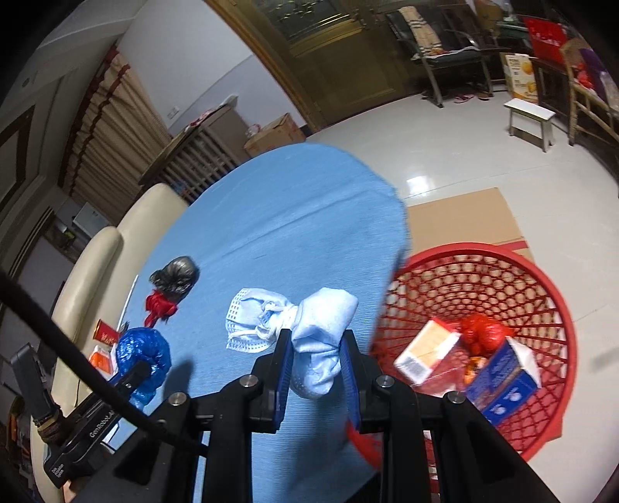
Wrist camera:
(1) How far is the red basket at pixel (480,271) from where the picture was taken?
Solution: 216 millimeters
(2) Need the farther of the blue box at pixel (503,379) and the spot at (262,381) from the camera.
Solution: the blue box at pixel (503,379)
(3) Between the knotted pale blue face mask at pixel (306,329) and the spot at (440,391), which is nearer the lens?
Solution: the knotted pale blue face mask at pixel (306,329)
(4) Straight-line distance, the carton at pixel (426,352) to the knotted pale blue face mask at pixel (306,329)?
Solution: 214 millimeters
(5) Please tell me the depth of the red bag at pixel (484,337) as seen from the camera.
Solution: 219 millimeters
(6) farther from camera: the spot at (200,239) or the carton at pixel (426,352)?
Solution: the spot at (200,239)
